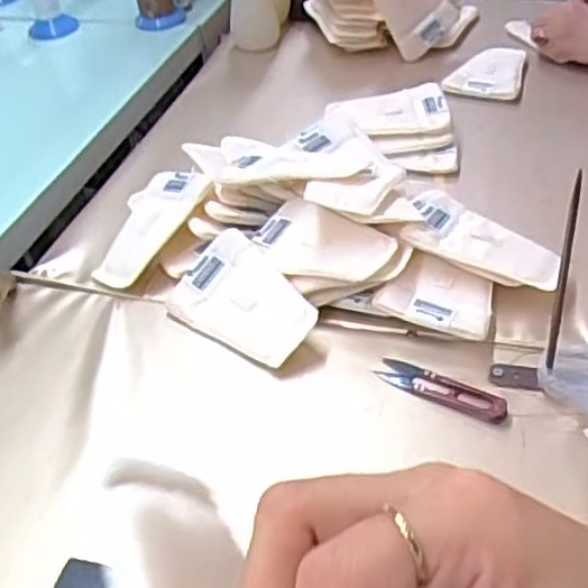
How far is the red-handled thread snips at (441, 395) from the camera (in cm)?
55.7
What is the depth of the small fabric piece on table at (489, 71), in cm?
93.2
